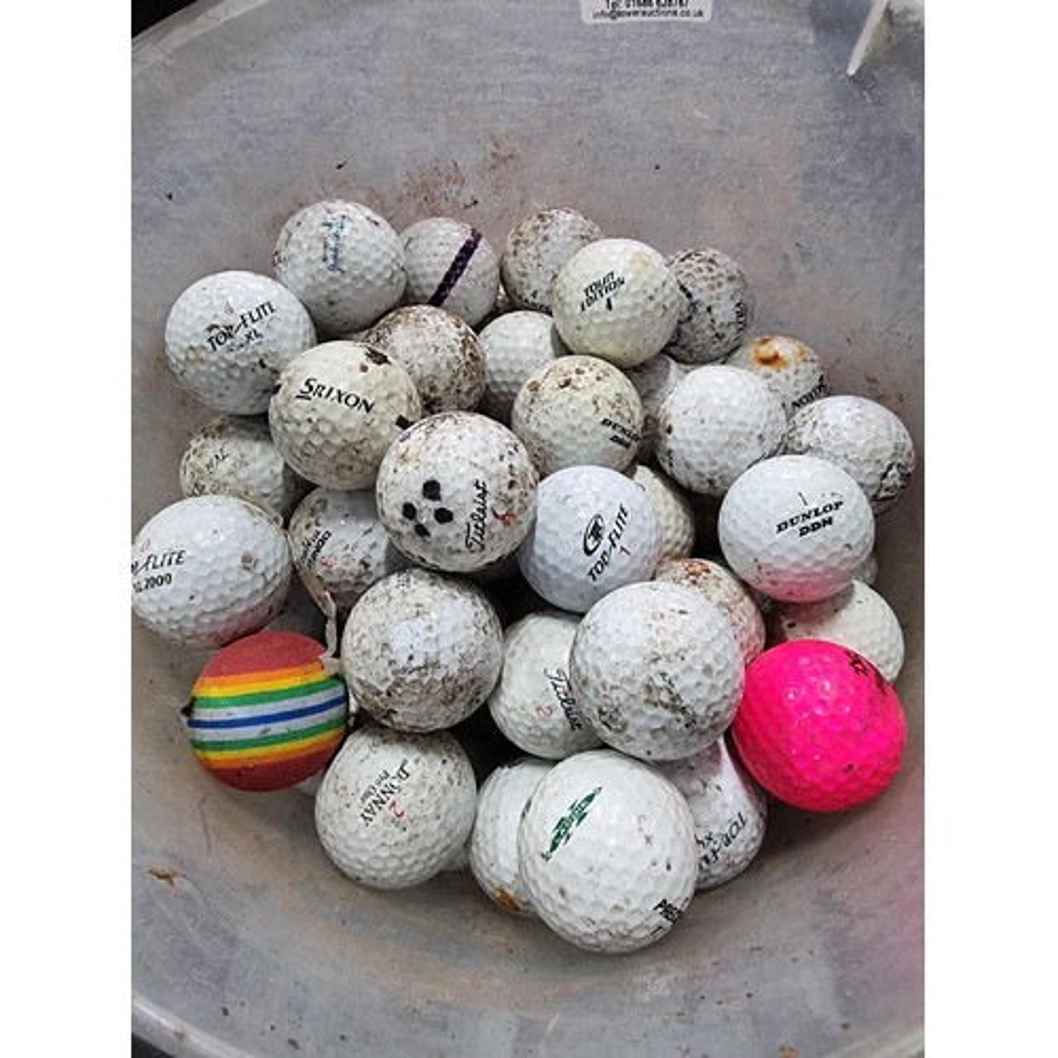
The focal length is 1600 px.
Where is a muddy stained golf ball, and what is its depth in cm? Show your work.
Pixel: (608, 851)
Opposite edges: (585, 752), (629, 951)
Size in the image = √((629 - 585)² + (951 - 752)²) = 204 px
Real size ≈ 4.4 cm
Depth = focal length × real size / size in the image = 1600 × 4.4 / 204 = 34.5 cm
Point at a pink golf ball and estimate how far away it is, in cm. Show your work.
Pixel: (819, 726)
Opposite edges: (756, 659), (881, 792)
Size in the image = √((881 - 756)² + (792 - 659)²) = 183 px
Real size ≈ 4.1 cm
Depth = focal length × real size / size in the image = 1600 × 4.1 / 183 = 35.8 cm
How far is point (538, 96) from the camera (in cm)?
45.0
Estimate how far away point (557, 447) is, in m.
0.399
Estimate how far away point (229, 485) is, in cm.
40.3
